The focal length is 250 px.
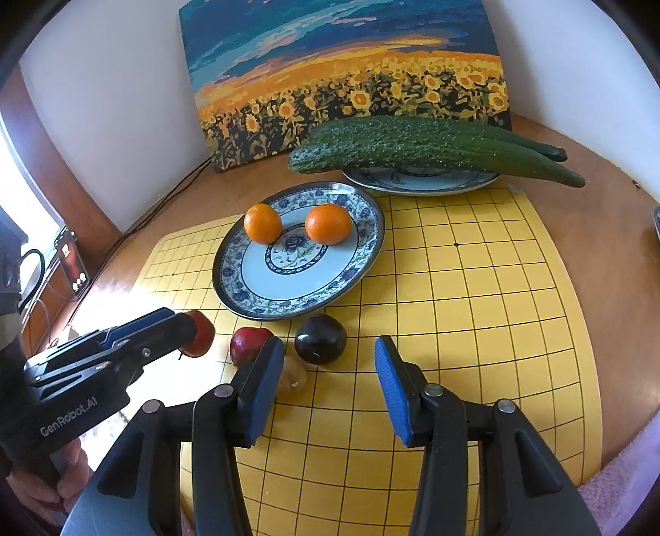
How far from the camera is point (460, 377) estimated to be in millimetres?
118

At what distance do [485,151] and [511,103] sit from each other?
314 mm

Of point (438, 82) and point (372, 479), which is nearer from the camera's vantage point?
point (372, 479)

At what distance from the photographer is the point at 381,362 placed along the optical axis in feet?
0.347

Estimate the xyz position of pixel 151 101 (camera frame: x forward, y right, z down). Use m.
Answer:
(0.316, -0.360, -0.353)

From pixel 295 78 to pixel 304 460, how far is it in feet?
1.409

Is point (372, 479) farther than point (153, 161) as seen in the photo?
No

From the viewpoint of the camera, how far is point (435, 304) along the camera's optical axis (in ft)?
0.490

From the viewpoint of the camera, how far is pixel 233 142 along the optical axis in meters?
0.361

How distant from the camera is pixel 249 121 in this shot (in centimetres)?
33.5

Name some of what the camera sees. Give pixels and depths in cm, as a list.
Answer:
- brown kiwi (293,376): 12.8 cm
- apple (202,334): 14.5 cm
- dark plum (320,339): 13.3 cm
- sunflower painting (350,83): 27.6 cm
- blue patterned plate (289,289): 18.4 cm

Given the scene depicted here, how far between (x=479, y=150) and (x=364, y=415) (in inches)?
8.03

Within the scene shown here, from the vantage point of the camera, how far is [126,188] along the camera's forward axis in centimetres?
39.3

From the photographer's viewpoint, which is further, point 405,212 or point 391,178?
point 391,178

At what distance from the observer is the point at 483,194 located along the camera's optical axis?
0.193 metres

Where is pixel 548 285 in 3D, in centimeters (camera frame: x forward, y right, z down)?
(12.7, 15.1, 0.6)

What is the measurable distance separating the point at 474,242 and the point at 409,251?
5.2cm

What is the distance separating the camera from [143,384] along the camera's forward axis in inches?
6.75
